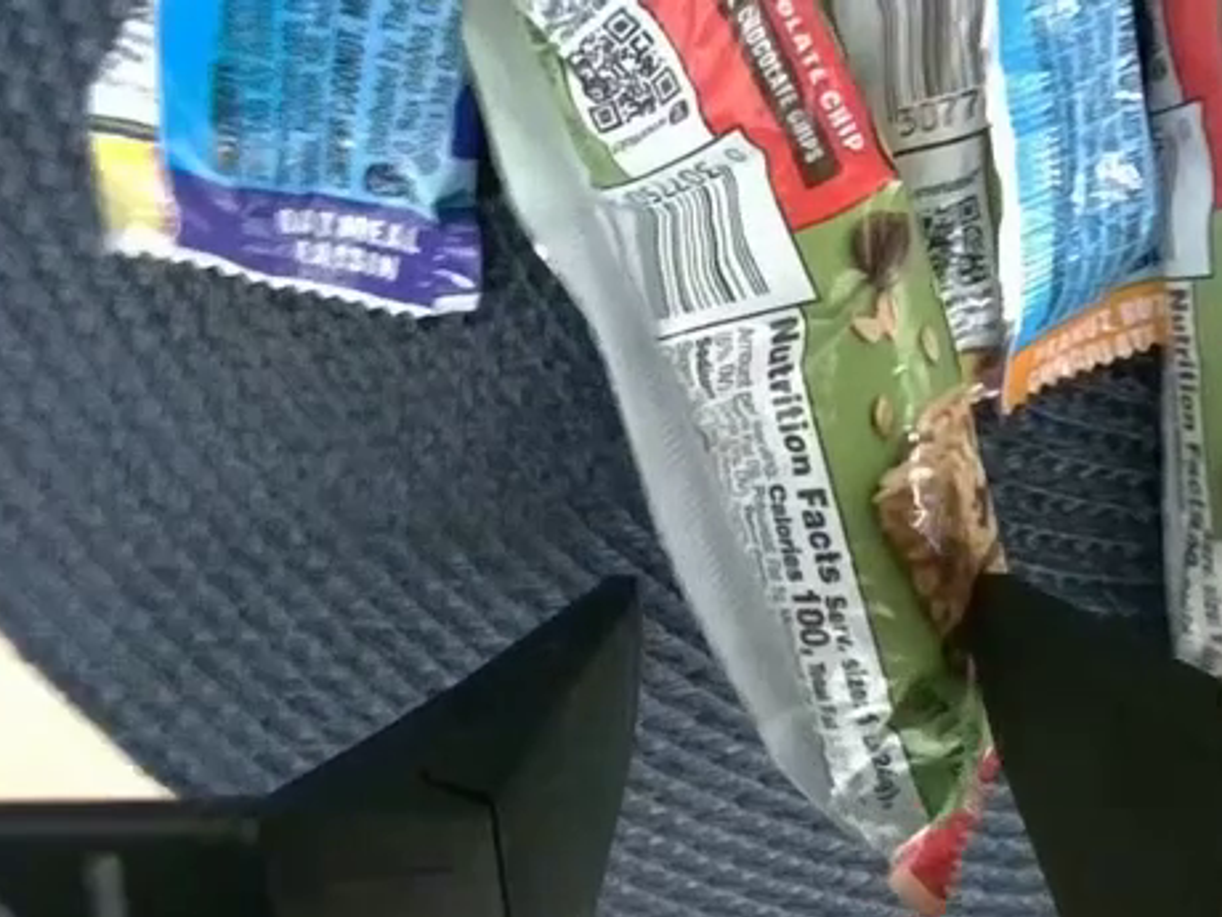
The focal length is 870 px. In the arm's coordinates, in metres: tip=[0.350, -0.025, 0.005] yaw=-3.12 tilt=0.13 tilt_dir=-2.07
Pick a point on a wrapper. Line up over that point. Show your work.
Wrapper: pixel (285, 136)
Going straight down, the gripper lands at: (826, 616)
Error right in the image ≈ -0.057 m
Error up in the image ≈ 0.056 m
Image right, in the arm's axes = (cos(yaw), sin(yaw)) = (cos(-3.12), sin(-3.12)) = (-1.000, -0.022)
Image up, in the arm's axes = (-sin(yaw), cos(yaw)) = (0.022, -1.000)
Move = error right × image right + error up × image up = -0.057 × (-1.000, -0.022) + 0.056 × (0.022, -1.000) = (0.058, -0.055) m
Target = tip + move = (0.350, -0.025) + (0.058, -0.055) = (0.408, -0.080) m
Distance to move = √(0.058² + (-0.055)²) = 0.080 m
Lined up before the move (within 0.02 m)? 0.080 ≥ 0.02, so no
